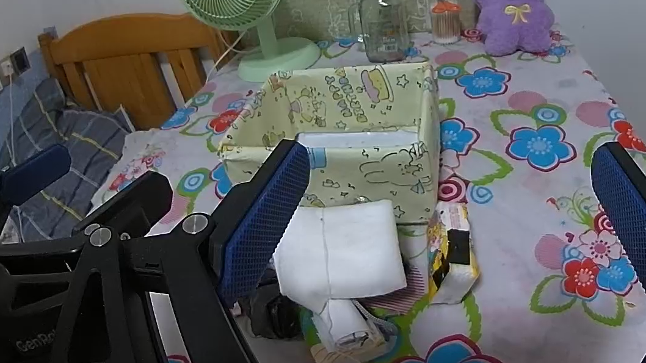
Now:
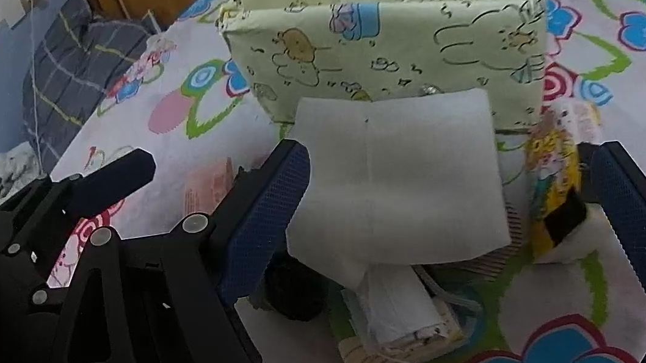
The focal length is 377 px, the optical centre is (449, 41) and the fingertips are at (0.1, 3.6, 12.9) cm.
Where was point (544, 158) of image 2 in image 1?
[433, 239]
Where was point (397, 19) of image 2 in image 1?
[336, 158]
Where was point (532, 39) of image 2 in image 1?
[419, 168]
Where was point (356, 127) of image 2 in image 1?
[315, 221]
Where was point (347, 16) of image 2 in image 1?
[305, 155]
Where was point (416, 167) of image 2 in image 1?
[351, 244]
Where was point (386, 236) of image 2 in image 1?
[336, 282]
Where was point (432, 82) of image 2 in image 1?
[361, 194]
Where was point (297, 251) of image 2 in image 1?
[284, 291]
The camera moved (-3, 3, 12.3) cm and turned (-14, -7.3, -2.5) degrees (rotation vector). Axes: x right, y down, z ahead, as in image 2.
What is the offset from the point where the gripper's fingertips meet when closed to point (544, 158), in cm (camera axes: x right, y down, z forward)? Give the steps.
Same point in image 1: (433, 239)
Lens distortion: too large to triangulate
Depth ≈ 18.2 cm
Right of the camera ≈ 4.9 cm
Down from the camera ≈ 6.0 cm
Offset = (right, down, depth) - fingertips = (4.9, 6.0, 18.2) - (0.1, 3.6, 12.9) = (4.8, 2.4, 5.3) cm
Between the fingers? no
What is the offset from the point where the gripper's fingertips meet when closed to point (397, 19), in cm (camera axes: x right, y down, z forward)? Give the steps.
Same point in image 1: (336, 158)
Lens distortion: too large to triangulate
Depth ≈ 18.4 cm
Right of the camera = (x - centre x) * depth / focal length = (397 - 449) * 18.4 / 377 = -2.5 cm
Down from the camera = (y - centre y) * depth / focal length = (19 - 41) * 18.4 / 377 = -1.1 cm
Offset = (right, down, depth) - fingertips = (-2.5, -1.1, 18.4) - (0.1, 3.6, 12.9) = (-2.6, -4.7, 5.5) cm
Between the fingers? no
